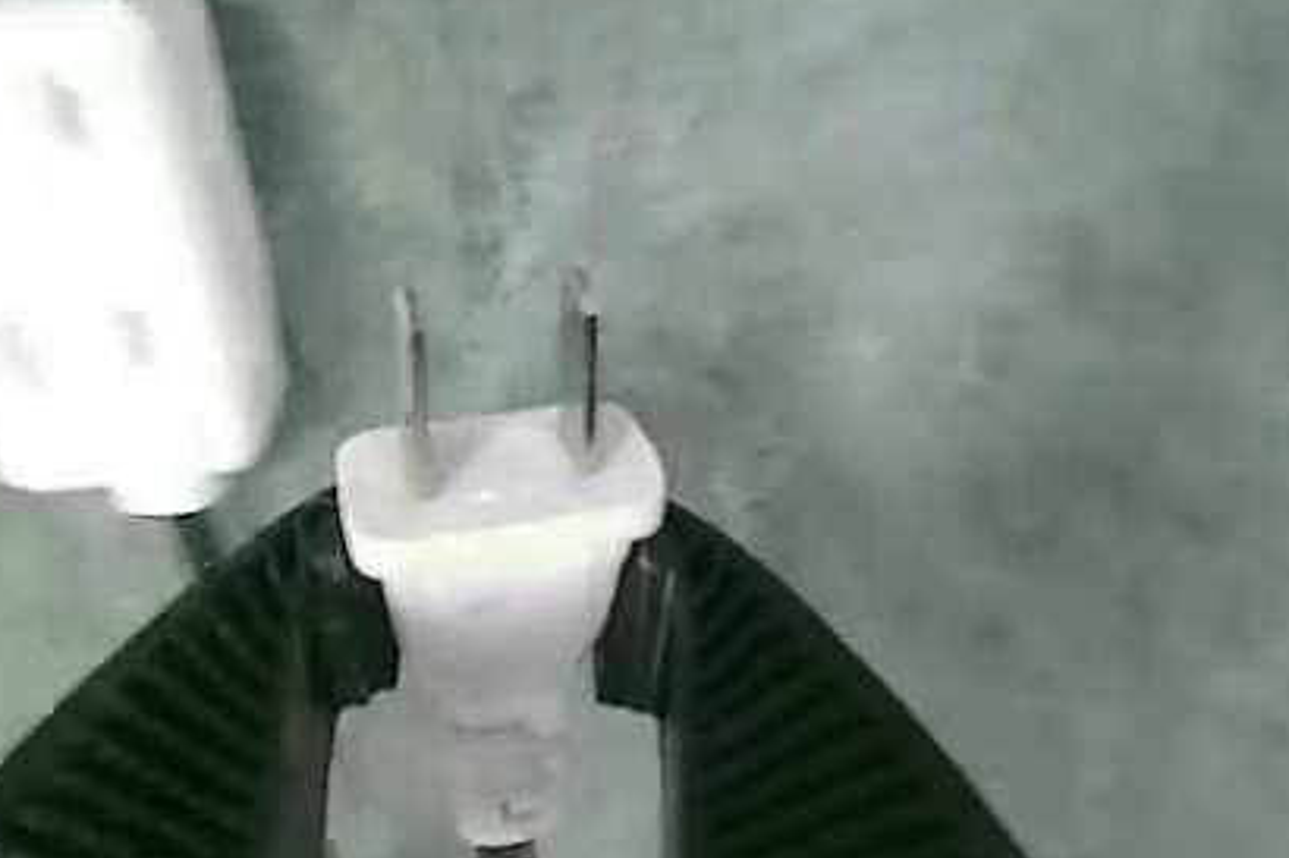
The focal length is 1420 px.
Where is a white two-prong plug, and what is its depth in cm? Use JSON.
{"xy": [498, 529], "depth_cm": 11.7}
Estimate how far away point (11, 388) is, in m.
0.15
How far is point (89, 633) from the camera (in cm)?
18.4
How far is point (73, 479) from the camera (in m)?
0.16
